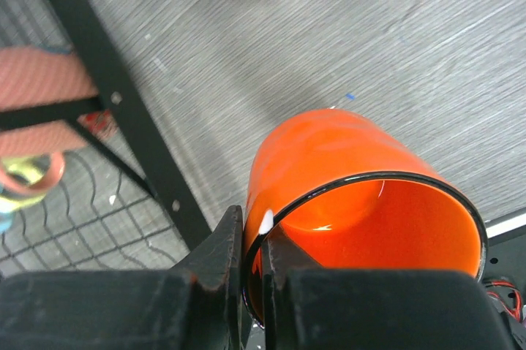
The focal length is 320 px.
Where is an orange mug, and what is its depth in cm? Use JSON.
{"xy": [363, 204], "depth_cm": 18.0}
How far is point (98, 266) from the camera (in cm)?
34.5
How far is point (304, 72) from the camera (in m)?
0.257
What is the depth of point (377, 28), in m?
0.237
